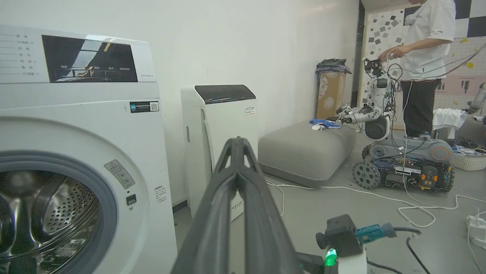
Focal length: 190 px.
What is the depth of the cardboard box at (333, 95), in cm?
203.5
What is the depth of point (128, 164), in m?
0.432
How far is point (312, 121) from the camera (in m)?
1.702
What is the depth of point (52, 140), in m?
0.328
